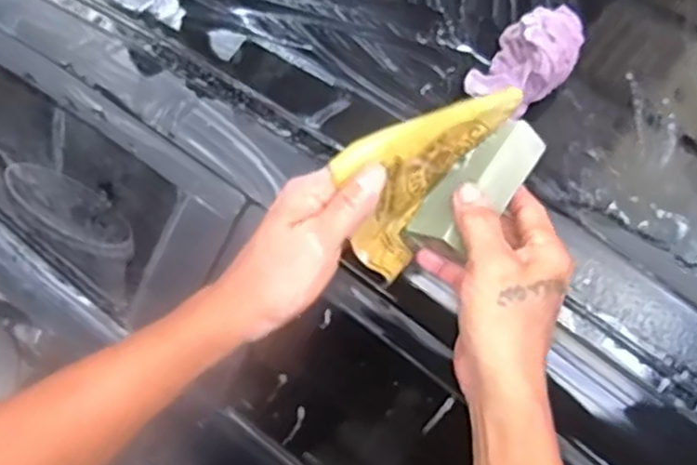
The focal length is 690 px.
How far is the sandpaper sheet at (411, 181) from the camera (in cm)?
45.6
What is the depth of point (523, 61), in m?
0.600
